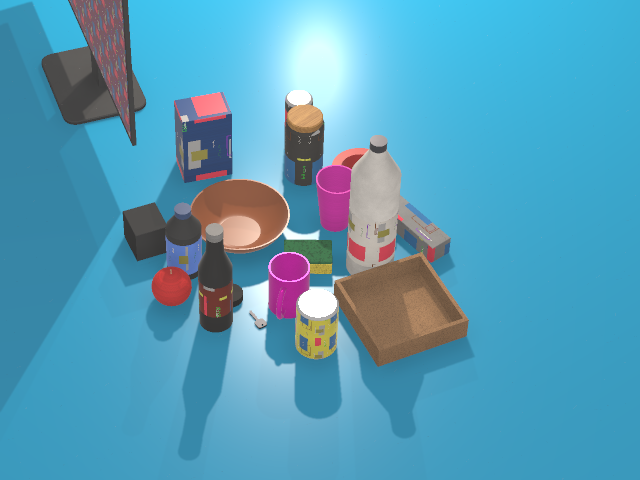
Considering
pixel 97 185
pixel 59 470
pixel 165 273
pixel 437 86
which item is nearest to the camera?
pixel 59 470

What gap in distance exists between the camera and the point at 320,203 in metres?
3.278

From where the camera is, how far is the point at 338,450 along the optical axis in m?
2.963

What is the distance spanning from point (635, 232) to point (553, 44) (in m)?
0.559

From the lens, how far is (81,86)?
11.708 ft

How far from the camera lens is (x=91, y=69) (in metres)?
3.606

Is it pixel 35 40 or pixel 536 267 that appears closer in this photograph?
pixel 536 267

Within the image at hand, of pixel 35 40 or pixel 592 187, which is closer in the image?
pixel 592 187

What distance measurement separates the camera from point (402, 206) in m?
3.314

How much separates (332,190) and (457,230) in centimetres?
24.7

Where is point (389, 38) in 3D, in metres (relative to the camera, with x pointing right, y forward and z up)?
(0.146, 3.718, 0.424)

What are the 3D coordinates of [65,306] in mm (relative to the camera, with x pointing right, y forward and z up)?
(-456, 3169, -119)

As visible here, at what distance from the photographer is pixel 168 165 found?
3.430m

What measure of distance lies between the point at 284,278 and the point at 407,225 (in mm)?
262

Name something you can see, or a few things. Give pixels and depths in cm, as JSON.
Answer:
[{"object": "box", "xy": [421, 232], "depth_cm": 326.8}, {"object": "bowl", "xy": [242, 213], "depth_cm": 333.8}]

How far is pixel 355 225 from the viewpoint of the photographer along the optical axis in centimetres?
314.6

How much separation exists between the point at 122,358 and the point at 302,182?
1.756 feet

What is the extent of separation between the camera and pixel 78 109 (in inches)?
138.59
